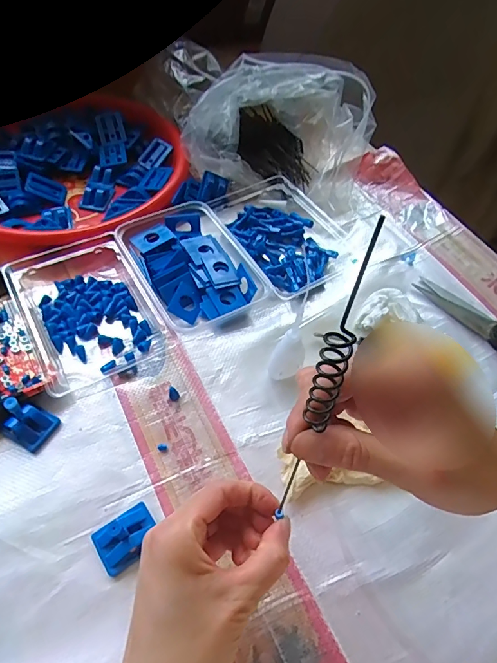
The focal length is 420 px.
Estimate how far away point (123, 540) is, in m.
0.310
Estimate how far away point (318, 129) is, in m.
0.497
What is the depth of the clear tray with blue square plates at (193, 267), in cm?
46.1
